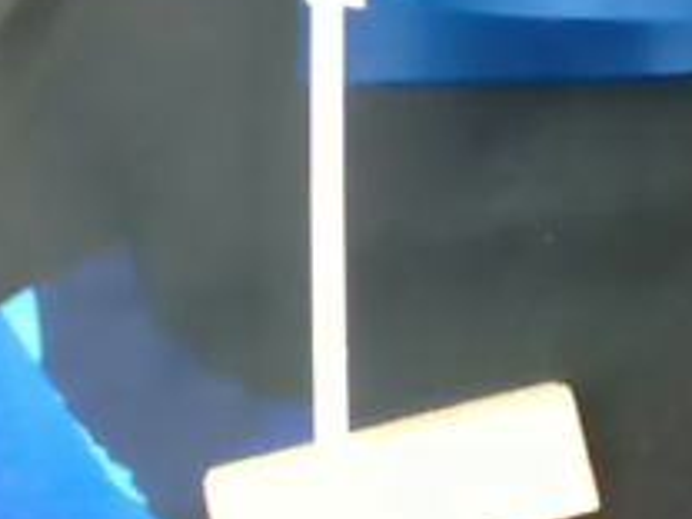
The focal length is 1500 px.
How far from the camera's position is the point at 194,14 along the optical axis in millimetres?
307

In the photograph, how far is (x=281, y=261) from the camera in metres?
0.309

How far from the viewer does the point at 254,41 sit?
0.308 metres

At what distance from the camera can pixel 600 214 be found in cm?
31.1

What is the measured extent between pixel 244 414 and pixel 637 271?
3.39 inches

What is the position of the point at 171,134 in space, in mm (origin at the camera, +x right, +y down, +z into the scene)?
(-36, -26, 307)

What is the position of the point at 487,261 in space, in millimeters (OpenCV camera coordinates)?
(29, 0, 311)

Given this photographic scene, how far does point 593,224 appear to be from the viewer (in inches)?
12.25

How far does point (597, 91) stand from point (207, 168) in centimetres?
8.2

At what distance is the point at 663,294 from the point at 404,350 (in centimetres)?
5.5

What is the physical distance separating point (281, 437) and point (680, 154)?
10.1 centimetres

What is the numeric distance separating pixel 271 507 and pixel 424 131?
0.082m

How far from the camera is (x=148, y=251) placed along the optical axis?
1.010 feet

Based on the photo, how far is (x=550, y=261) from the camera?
1.021 ft

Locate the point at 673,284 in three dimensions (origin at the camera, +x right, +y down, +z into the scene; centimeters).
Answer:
(6.8, 0.5, 31.2)

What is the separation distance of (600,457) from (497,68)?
0.273 feet

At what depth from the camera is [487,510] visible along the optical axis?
30.1 cm

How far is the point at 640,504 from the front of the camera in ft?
1.027
